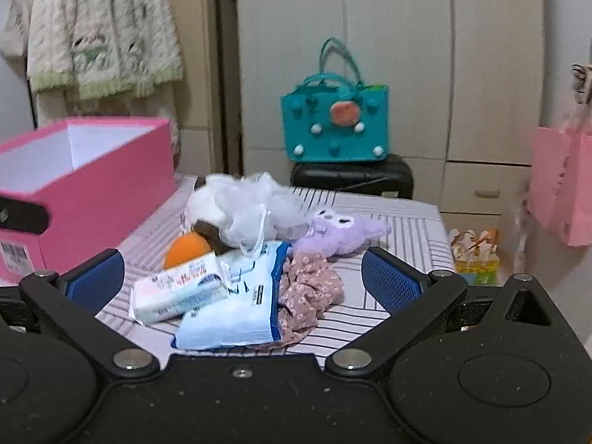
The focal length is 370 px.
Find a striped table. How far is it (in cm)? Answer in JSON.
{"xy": [351, 315], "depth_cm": 27.4}
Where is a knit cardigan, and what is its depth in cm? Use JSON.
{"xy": [97, 12], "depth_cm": 97.7}
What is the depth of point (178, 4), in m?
1.261
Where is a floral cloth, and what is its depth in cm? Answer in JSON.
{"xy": [308, 294], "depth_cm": 25.9}
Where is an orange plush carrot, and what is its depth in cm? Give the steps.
Pixel: (187, 248)
Endpoints: (165, 256), (206, 239)
Span in the image = sqrt((206 - 165)**2 + (256 - 239)**2) = 44 px
Actual span ~ 4.1 cm
Depth = focal length * actual span / span in the image = 370 * 4.1 / 44 = 34.5 cm
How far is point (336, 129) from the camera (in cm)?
97.0
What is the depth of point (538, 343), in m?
0.050
